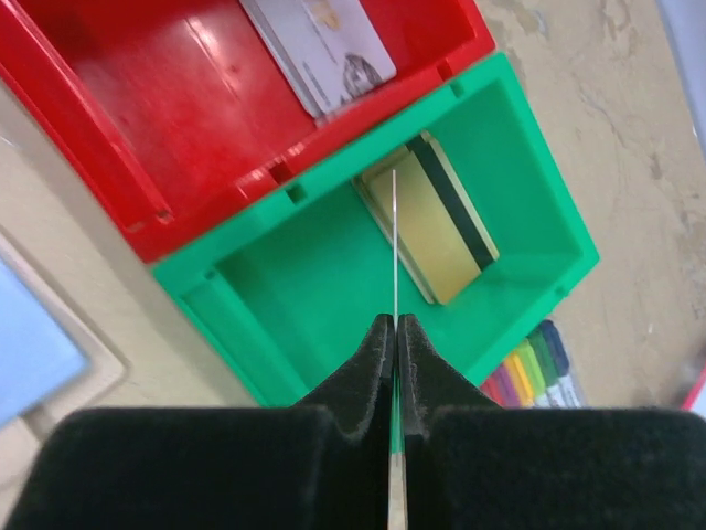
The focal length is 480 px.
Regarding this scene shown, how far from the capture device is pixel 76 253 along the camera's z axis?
0.225 metres

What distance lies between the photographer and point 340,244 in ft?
0.883

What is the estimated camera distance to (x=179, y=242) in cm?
19.6

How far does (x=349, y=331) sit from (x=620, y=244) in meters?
0.239

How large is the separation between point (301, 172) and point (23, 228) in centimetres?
12.7

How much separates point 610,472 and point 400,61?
27.3cm

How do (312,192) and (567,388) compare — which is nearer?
(312,192)

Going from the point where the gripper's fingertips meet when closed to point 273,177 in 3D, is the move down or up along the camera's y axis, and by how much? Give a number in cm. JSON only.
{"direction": "up", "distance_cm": 5.0}

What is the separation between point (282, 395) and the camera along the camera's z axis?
0.217m

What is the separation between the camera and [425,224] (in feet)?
0.920

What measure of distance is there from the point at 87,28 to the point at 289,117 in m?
0.094

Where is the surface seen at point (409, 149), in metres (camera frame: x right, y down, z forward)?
(0.033, -0.067, 0.277)

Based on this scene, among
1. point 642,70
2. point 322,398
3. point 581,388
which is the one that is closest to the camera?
point 322,398

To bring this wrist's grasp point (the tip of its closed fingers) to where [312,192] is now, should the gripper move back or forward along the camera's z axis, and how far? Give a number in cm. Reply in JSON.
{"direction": "forward", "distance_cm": 3.4}

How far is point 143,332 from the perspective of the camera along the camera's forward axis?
0.770ft

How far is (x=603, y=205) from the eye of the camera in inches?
13.96

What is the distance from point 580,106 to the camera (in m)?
0.346

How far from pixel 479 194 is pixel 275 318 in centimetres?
13.8

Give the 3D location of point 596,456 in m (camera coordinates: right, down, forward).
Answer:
(0.016, 0.013, 0.030)

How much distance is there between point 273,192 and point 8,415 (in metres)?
0.142

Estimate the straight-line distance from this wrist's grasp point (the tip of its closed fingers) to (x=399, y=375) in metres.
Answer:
0.053

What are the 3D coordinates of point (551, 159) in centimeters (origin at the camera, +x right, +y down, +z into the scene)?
(9.8, -5.2, 23.0)

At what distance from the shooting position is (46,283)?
0.221m

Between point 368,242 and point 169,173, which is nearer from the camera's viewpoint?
point 169,173

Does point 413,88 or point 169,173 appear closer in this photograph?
point 413,88

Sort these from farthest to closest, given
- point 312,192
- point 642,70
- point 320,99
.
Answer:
1. point 642,70
2. point 320,99
3. point 312,192

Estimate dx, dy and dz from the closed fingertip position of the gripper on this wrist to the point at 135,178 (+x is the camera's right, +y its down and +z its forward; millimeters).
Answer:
(-96, -51, 43)
